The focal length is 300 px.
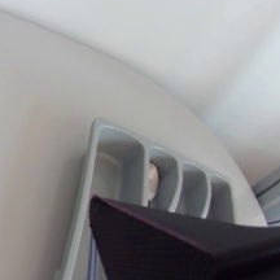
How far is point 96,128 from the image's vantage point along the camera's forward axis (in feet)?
1.31

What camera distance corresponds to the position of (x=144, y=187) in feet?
1.28

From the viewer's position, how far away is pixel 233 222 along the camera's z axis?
18.48 inches

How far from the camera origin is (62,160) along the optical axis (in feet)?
1.34

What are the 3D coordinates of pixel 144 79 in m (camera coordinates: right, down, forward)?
(0.014, -0.136, 0.675)

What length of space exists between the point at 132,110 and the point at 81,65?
0.451 ft

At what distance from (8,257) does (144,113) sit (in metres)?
0.39

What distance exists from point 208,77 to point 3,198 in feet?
1.88

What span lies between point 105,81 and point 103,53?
97mm

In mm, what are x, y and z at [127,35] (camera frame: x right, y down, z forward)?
(-18, -231, 637)

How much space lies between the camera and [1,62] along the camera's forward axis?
453 millimetres

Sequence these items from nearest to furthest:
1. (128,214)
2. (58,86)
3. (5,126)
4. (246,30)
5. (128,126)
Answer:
(128,214) < (5,126) < (58,86) < (128,126) < (246,30)

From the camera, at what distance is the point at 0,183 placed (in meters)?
0.33

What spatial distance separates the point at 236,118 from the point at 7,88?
63.7 cm

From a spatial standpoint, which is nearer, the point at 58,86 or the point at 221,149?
the point at 58,86

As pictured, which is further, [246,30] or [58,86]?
[246,30]

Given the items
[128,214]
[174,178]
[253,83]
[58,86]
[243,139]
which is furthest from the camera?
[243,139]

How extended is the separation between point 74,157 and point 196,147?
303 mm

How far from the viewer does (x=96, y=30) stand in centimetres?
62.2

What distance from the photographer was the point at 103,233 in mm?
105

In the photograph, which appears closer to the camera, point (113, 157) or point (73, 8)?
point (113, 157)

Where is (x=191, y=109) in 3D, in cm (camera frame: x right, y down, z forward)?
(14.3, -7.9, 80.0)

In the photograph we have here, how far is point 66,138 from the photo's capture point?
43.7 cm
